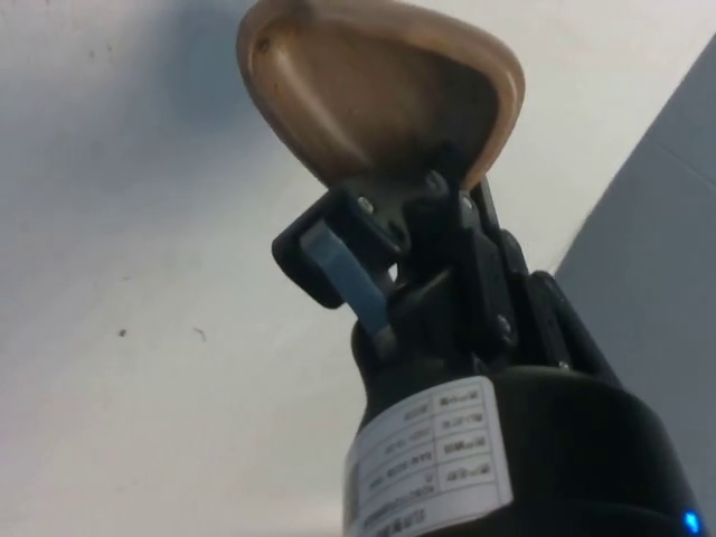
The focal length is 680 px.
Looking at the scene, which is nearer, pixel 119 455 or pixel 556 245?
pixel 119 455

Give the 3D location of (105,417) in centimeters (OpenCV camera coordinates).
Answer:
(-14.3, 7.7, 38.6)

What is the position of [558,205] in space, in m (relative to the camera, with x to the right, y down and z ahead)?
(0.135, -0.051, 0.465)

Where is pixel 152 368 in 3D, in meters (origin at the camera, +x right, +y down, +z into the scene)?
(-0.114, 0.049, 0.377)

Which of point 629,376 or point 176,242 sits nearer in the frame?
point 176,242

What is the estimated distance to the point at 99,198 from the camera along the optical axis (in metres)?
0.290

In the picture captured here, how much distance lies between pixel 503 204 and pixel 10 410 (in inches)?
11.95

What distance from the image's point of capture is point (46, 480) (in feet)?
1.303

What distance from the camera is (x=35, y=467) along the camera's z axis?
1.264 ft

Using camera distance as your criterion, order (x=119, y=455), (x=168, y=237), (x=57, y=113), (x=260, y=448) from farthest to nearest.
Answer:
1. (x=260, y=448)
2. (x=119, y=455)
3. (x=168, y=237)
4. (x=57, y=113)

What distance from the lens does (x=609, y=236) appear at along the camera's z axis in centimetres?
122.3

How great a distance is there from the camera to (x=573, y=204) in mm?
474

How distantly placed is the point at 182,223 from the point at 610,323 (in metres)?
1.051

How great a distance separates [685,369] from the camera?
112.7 centimetres

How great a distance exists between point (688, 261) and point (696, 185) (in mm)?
124

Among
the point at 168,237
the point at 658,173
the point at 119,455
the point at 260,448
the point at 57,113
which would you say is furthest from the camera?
the point at 658,173

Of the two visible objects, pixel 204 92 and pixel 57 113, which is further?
pixel 204 92

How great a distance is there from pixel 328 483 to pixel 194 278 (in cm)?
29.7

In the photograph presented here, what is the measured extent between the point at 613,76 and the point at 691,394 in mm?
872

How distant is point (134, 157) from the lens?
0.935 ft

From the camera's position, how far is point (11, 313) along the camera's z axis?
308 millimetres

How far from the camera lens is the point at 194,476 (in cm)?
47.0

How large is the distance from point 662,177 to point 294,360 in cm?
93.3
